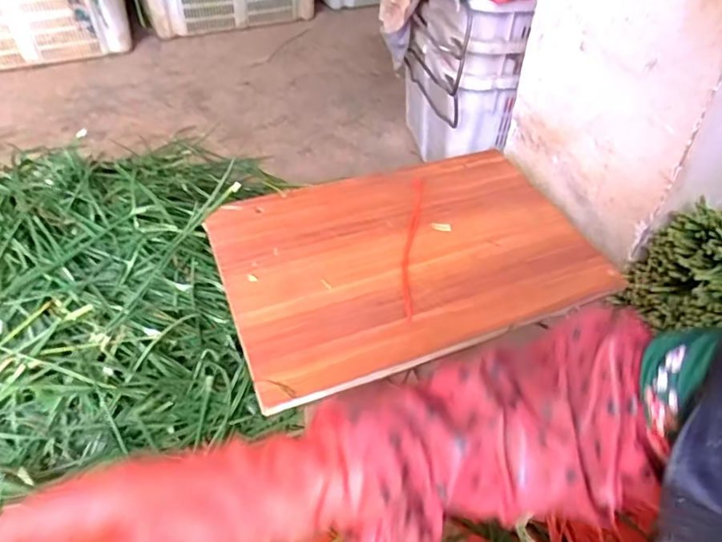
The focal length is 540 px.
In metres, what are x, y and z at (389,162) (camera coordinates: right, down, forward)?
(0.082, -0.301, 1.499)

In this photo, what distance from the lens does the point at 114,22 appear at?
5.616 feet

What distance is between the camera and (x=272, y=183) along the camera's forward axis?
140.7 cm

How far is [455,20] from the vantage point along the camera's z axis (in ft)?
3.264

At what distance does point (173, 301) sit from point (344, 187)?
0.329 metres

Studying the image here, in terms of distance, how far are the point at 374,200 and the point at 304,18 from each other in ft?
4.443

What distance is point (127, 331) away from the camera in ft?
2.702

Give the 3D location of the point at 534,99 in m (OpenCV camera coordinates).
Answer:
(0.328, -0.324, 0.995)

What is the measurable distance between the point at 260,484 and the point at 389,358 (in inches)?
16.89

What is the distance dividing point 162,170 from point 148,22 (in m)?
0.767

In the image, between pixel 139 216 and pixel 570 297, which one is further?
pixel 139 216

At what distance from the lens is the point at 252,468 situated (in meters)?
0.265

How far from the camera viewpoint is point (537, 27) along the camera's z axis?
924 millimetres

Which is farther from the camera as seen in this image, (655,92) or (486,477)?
(655,92)

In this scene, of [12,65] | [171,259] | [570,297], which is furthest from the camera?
[12,65]

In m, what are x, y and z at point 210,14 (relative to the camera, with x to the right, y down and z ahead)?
(-0.503, -0.864, 1.866)

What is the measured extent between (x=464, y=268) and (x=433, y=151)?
644mm

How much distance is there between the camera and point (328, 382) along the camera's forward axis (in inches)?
25.68

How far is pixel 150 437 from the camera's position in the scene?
31.89 inches

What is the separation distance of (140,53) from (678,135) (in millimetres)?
1676

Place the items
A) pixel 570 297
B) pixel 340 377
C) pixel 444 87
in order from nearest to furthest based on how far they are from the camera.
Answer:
1. pixel 340 377
2. pixel 570 297
3. pixel 444 87

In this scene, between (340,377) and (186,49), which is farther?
(186,49)

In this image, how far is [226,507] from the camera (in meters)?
0.250
